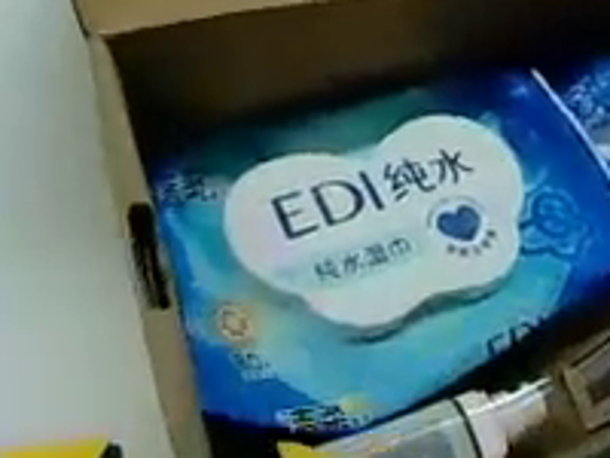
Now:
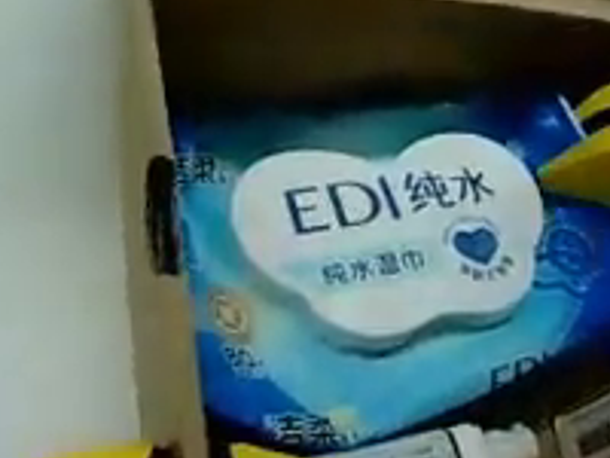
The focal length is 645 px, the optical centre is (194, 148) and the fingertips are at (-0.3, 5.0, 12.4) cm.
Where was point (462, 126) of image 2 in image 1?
[435, 109]
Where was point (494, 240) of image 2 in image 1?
[476, 216]
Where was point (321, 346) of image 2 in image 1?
[323, 340]
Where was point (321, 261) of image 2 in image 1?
[313, 260]
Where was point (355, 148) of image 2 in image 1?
[333, 146]
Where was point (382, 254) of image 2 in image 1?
[370, 246]
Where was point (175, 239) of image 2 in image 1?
[163, 272]
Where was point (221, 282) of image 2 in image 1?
[221, 294]
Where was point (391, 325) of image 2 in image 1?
[387, 311]
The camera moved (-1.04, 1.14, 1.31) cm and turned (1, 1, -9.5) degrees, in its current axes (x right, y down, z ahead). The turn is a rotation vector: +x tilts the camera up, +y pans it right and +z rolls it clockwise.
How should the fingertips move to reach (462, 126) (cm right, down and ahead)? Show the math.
In image 1: (435, 109)
Lens distortion: too large to triangulate
Depth by eye: about 22.3 cm
Right of the camera: about 9.9 cm
Down from the camera: about -0.8 cm
Offset = (right, down, depth) - fingertips = (9.9, -0.8, 22.3) - (-0.3, 5.0, 12.4) = (10.2, -5.8, 9.9) cm
If I closed now, would that point be between the fingertips? no
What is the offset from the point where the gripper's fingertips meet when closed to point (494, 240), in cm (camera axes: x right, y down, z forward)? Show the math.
In image 1: (476, 216)
Lens distortion: too large to triangulate
Depth by eye: about 19.2 cm
Right of the camera: about 9.7 cm
Down from the camera: about 3.0 cm
Offset = (right, down, depth) - fingertips = (9.7, 3.0, 19.2) - (-0.3, 5.0, 12.4) = (10.0, -2.0, 6.8) cm
If I closed now, would that point be between the fingertips? no
